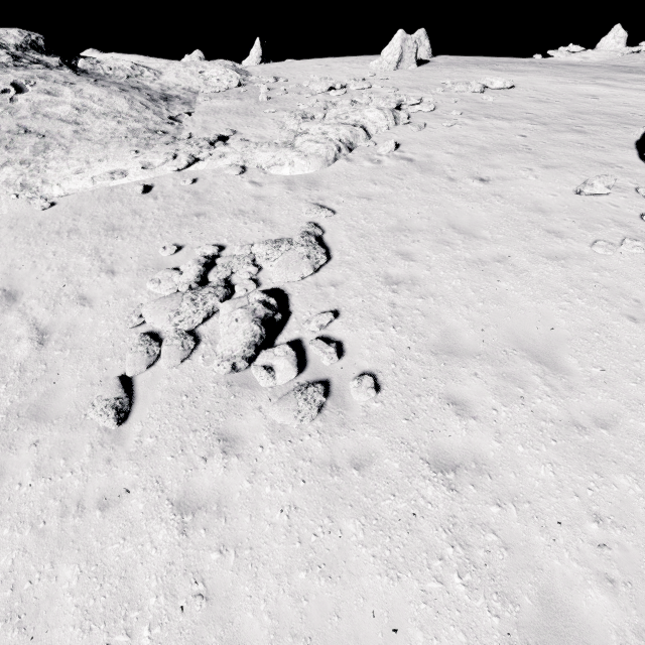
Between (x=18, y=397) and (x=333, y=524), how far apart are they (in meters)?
6.87

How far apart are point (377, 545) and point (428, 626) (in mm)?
1021

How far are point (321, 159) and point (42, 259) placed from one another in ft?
32.2

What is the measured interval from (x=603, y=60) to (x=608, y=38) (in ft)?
28.7

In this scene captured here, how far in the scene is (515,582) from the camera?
4312 millimetres

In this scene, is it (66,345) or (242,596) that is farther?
(66,345)

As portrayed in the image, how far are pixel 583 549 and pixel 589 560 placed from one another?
0.13 m

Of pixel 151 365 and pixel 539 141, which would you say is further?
pixel 539 141

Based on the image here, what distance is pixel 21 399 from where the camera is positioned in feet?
21.8

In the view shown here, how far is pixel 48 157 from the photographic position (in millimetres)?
12914

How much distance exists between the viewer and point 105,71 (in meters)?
21.7

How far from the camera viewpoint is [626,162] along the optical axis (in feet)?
35.9

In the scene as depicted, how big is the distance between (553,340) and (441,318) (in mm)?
2191

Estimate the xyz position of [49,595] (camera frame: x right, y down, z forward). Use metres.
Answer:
(-3.89, 3.89, 4.61)

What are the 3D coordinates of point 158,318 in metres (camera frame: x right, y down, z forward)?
(-3.81, -0.08, 7.50)

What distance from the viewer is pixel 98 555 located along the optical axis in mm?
4859

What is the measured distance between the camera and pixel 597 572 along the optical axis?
430 centimetres

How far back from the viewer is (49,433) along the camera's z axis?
6.13m

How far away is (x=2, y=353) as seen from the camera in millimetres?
7453

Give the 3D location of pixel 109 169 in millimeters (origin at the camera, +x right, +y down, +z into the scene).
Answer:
(-8587, -6151, 12992)

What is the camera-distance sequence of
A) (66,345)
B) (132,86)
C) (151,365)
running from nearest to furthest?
(151,365)
(66,345)
(132,86)

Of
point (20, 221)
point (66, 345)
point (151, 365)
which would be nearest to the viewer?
point (151, 365)

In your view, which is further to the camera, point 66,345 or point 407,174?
point 407,174
